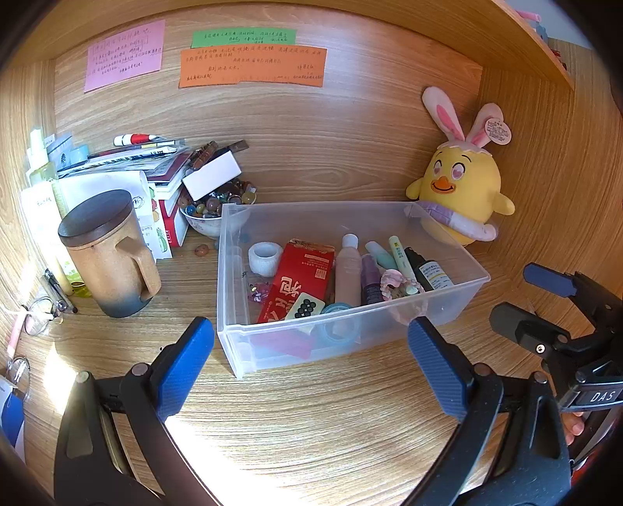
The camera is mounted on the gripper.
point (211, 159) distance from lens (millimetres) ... 263
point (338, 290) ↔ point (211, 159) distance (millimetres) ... 219
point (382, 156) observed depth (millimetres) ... 382
